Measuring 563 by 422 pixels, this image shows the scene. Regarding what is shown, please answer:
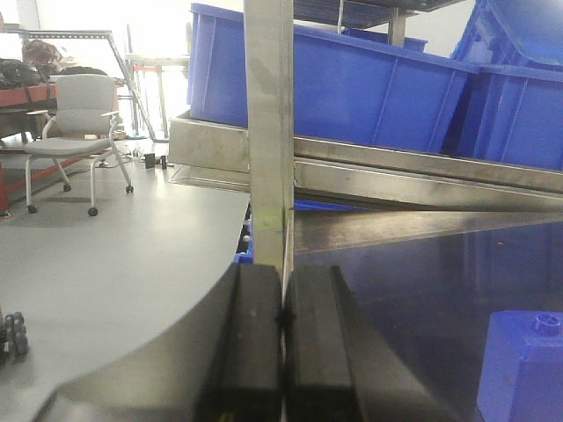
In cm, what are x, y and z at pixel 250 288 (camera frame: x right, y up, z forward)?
(-0.4, -2.3, 10.4)

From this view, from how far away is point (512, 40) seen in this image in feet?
2.206

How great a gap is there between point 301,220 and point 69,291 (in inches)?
52.82

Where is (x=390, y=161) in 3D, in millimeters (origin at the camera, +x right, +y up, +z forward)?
(185, 47, 661)

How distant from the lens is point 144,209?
8.127 ft

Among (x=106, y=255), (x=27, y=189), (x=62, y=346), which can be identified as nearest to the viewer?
(x=62, y=346)

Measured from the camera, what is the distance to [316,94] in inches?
27.34

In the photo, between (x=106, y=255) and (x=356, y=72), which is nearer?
(x=356, y=72)

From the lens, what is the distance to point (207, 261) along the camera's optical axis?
6.084 ft

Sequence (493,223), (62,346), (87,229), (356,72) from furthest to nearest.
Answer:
1. (87,229)
2. (62,346)
3. (356,72)
4. (493,223)

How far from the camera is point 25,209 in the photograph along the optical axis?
8.166ft

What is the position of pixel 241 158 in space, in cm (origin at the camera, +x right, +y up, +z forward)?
(-4.0, 5.0, 65.4)

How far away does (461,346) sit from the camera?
1.114 ft

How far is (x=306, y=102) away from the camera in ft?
2.292

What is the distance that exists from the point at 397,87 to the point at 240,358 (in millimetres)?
682

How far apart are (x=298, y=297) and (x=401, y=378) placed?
3.0cm

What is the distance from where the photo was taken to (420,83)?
0.697 meters

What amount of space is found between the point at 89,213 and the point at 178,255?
2.443 ft

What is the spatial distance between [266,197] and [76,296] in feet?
4.109

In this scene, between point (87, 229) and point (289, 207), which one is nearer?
point (289, 207)

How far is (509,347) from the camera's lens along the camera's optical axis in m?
0.243
